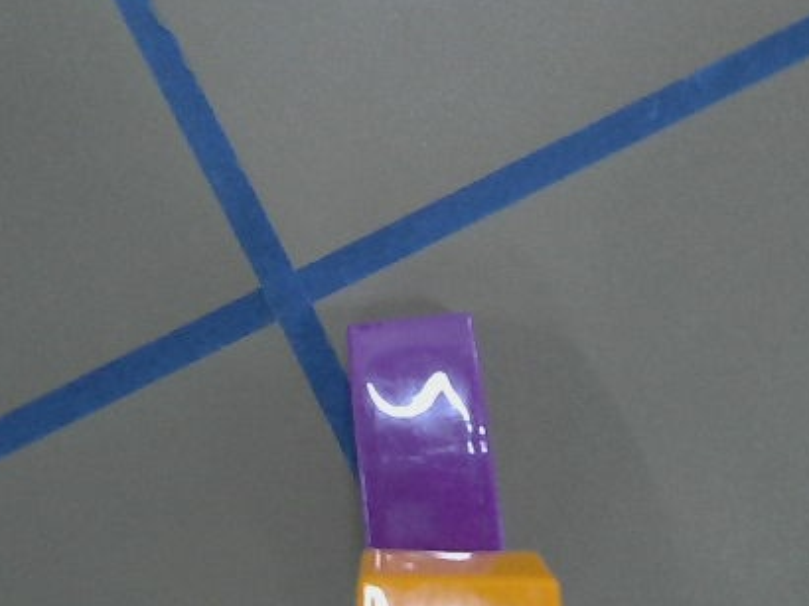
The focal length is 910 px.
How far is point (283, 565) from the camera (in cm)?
24.2
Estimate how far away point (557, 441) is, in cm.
24.1
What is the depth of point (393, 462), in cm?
20.8
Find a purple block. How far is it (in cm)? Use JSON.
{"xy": [421, 413], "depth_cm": 21.0}
